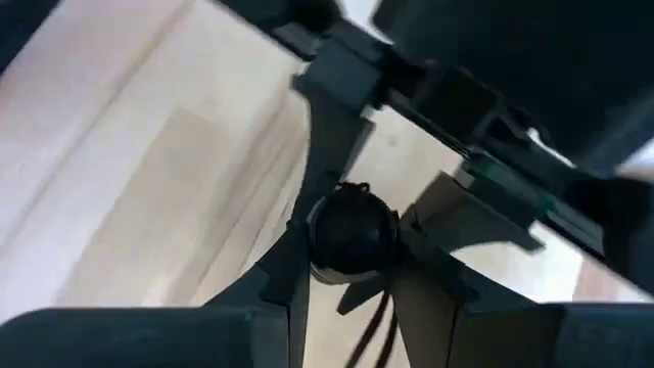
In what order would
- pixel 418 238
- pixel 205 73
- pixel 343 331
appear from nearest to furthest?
1. pixel 418 238
2. pixel 343 331
3. pixel 205 73

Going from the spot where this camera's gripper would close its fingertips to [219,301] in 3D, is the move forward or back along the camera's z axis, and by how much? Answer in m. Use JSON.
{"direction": "back", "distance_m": 0.049}

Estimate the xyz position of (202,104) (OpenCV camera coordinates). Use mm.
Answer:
(-80, -52, 215)

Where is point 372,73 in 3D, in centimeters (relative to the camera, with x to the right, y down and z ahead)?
(1.5, -3.7, 11.0)

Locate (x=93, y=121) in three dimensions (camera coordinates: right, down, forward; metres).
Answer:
(-0.147, -0.040, 0.207)

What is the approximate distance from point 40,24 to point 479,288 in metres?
0.30

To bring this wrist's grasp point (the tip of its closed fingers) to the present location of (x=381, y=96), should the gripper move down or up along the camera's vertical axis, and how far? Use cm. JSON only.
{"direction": "up", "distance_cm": 4.9}

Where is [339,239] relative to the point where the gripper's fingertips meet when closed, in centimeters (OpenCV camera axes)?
(-0.7, -0.2, -1.1)

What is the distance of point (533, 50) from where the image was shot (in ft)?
0.18

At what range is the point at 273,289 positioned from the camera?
6.4 centimetres

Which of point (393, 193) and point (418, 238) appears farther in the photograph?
point (393, 193)

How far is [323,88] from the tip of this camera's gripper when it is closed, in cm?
5.3

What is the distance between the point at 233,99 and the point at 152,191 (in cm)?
7.6

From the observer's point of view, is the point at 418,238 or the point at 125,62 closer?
the point at 418,238

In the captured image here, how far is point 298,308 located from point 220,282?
136 millimetres

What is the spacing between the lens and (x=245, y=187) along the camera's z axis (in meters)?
0.20

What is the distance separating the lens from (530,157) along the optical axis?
0.11 meters

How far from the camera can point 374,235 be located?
3.91 inches

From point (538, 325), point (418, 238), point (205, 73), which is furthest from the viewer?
point (205, 73)

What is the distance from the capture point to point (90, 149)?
0.20 m

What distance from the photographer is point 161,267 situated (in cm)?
18.9

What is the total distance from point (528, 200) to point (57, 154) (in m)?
0.25

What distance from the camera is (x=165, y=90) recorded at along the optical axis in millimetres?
216

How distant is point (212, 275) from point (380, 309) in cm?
9.9

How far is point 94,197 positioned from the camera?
0.20 meters

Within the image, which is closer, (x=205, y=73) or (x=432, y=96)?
(x=432, y=96)
